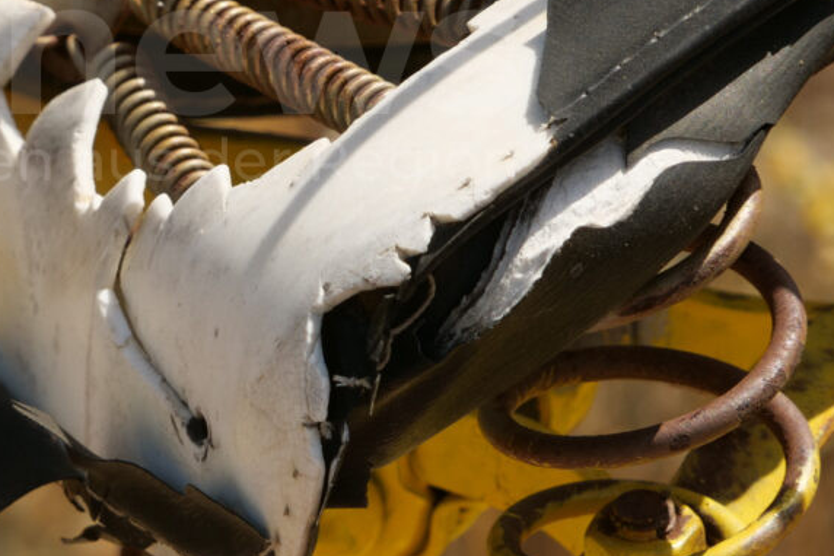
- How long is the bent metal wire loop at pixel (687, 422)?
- 40 mm
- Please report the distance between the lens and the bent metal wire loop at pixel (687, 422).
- 400 mm
